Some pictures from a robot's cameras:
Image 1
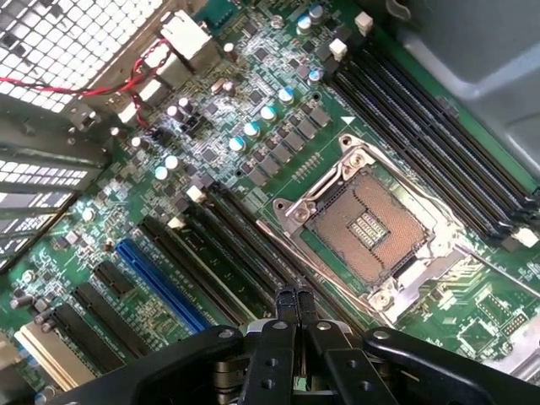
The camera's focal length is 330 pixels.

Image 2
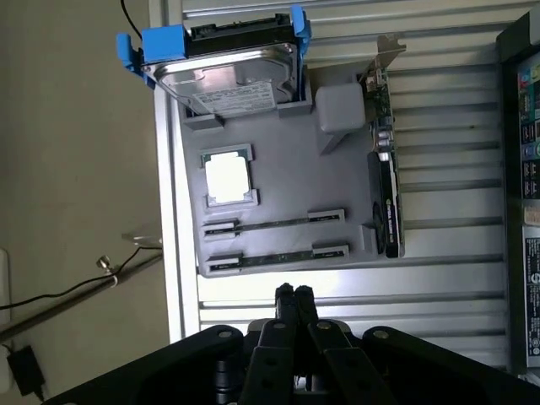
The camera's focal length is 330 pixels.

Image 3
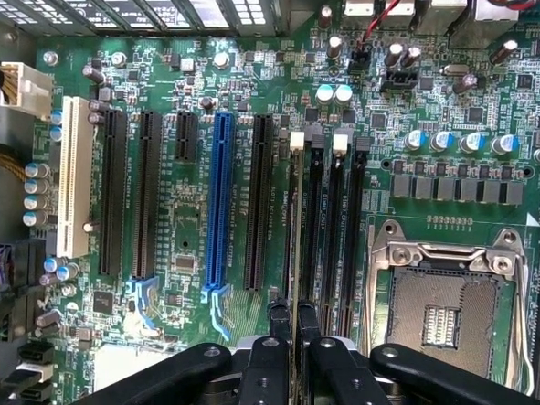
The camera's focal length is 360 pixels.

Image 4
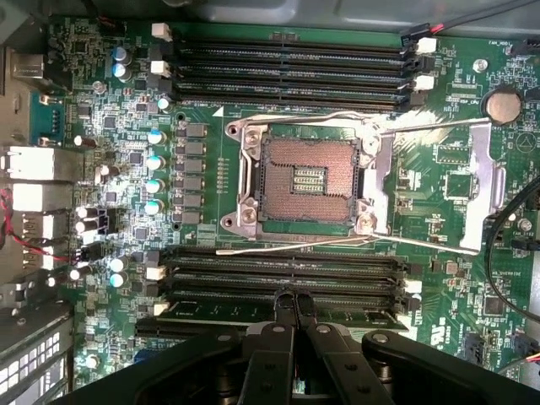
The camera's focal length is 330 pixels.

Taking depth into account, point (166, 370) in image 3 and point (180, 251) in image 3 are 109 mm apart.
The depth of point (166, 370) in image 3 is 91 mm.
